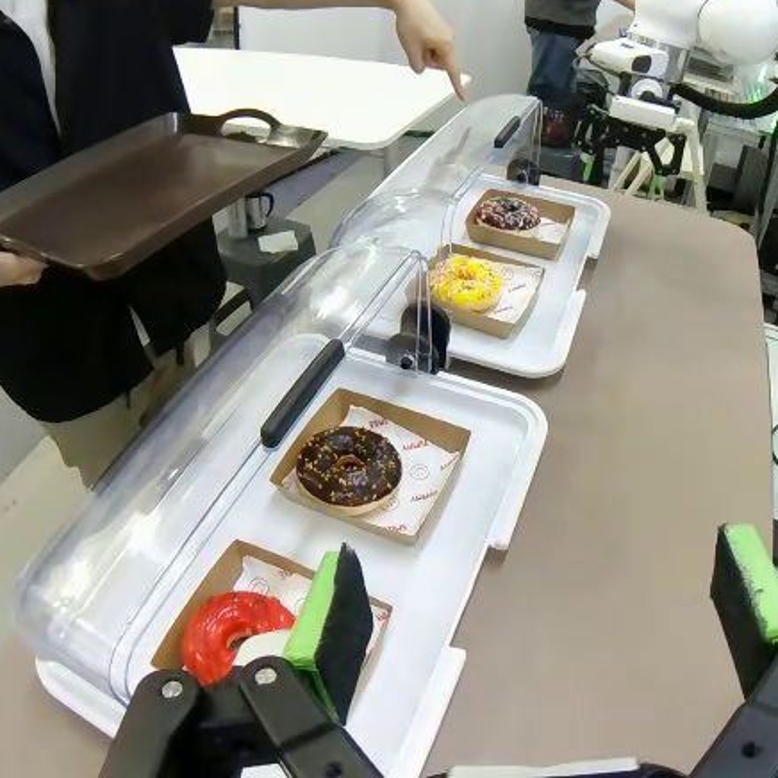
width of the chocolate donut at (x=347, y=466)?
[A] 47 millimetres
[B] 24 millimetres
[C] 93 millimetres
[C] 93 millimetres
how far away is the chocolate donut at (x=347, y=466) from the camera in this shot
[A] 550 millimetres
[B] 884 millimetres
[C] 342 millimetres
[A] 550 millimetres
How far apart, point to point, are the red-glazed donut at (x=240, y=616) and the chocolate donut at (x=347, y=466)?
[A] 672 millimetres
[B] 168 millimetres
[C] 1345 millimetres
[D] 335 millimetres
[B] 168 millimetres
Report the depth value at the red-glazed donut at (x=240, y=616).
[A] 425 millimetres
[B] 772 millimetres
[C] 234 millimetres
[A] 425 millimetres
